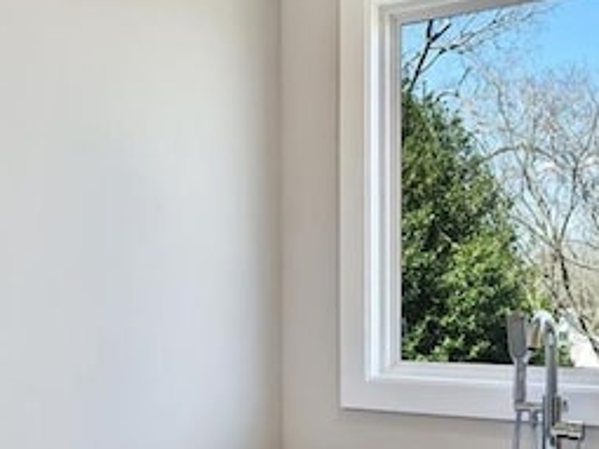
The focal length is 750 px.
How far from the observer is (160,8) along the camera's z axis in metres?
2.17

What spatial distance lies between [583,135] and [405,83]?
619 millimetres

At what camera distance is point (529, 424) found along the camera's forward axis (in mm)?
1996

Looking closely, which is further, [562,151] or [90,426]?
[562,151]

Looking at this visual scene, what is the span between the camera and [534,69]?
2330 millimetres

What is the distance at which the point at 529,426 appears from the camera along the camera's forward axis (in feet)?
6.61

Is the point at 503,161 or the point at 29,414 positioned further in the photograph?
the point at 503,161

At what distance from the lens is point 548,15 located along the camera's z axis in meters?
2.32

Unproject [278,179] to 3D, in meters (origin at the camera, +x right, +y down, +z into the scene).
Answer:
(-0.06, -0.14, 2.56)

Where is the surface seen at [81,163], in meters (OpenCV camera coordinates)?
(-0.52, -0.14, 1.89)

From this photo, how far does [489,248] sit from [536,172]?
0.90 ft

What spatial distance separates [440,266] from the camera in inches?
95.2

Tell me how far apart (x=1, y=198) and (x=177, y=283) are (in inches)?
22.7

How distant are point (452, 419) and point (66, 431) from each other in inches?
43.1

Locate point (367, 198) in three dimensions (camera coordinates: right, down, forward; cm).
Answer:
(22, -8, 239)

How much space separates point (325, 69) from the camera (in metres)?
2.53

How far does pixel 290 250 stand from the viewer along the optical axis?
2534 millimetres

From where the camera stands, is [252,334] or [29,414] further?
[252,334]

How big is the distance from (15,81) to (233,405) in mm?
1112

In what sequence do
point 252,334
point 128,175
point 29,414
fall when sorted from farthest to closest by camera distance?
point 252,334 → point 128,175 → point 29,414

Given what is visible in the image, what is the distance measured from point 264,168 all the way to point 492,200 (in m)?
0.75

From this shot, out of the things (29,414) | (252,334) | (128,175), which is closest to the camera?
(29,414)

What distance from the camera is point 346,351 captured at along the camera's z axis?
2.37 meters
